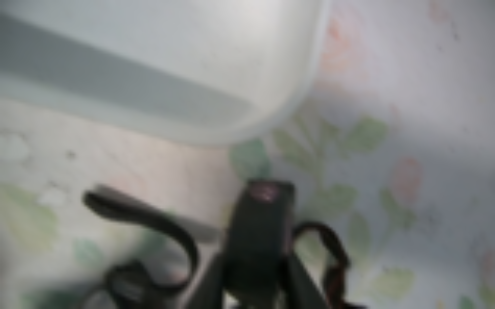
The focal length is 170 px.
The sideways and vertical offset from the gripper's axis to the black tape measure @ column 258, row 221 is 0.4 cm to the right and 2.6 cm up.
